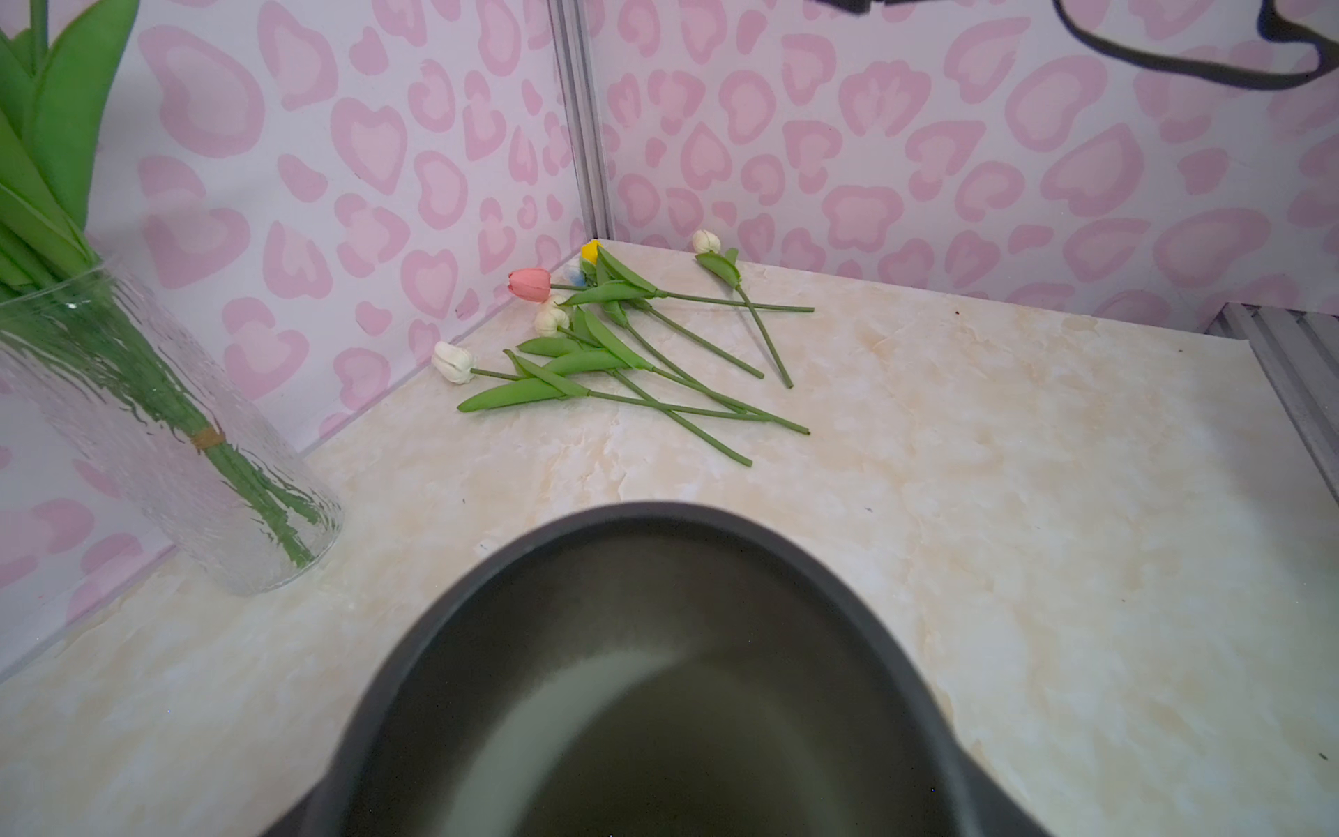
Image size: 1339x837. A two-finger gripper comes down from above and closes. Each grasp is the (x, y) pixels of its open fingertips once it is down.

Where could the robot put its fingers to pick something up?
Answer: [[436, 396], [478, 355]]

